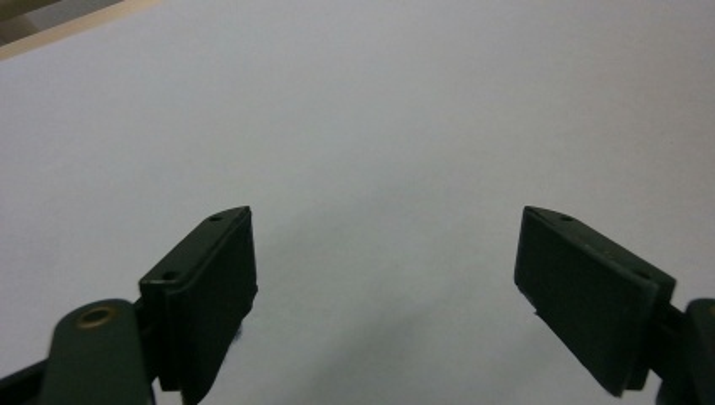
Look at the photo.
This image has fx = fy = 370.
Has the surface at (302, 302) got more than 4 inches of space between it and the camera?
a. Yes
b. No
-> a. Yes
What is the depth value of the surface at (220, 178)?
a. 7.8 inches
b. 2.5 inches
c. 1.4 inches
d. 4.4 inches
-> a. 7.8 inches
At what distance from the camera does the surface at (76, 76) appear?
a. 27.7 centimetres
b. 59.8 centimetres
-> a. 27.7 centimetres
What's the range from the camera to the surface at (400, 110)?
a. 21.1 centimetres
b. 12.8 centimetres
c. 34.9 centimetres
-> a. 21.1 centimetres
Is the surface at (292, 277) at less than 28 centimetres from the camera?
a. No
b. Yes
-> b. Yes
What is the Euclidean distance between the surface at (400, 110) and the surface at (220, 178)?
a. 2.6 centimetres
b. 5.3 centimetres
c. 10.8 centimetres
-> c. 10.8 centimetres
